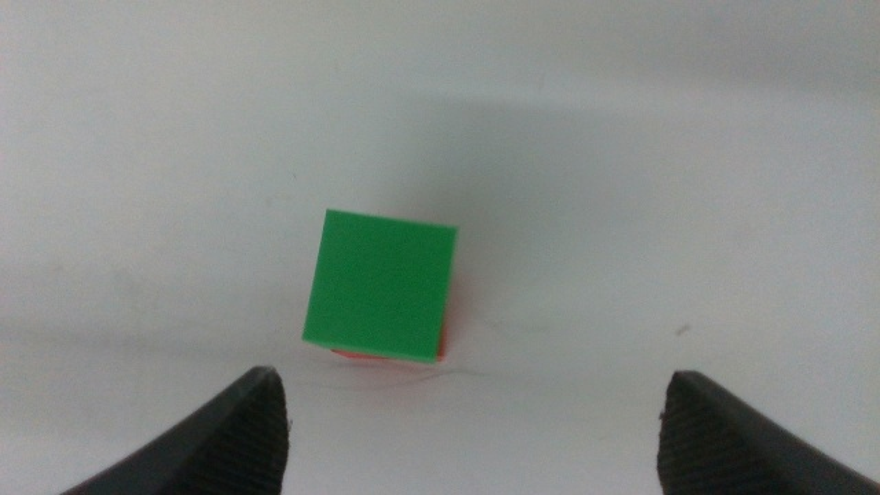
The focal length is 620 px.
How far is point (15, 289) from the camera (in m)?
0.34
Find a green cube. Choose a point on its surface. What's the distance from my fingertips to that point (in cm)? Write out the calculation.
Where the fingertips would meet: at (474, 411), depth ≈ 11.9 cm
Green cube: at (381, 282), depth ≈ 24.0 cm
Ahead = object depth - fingertip depth = 24.0 - 11.9 = 12.1 cm
Right of the fingertips ≈ -2.9 cm
Down from the fingertips ≈ -1.8 cm
Straight-line distance = √(ahead² + right² + down²) = √(12.1² + (-2.9)² + (-1.8)²) = 12.6 cm
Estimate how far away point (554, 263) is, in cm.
34.6
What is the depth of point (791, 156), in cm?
36.0
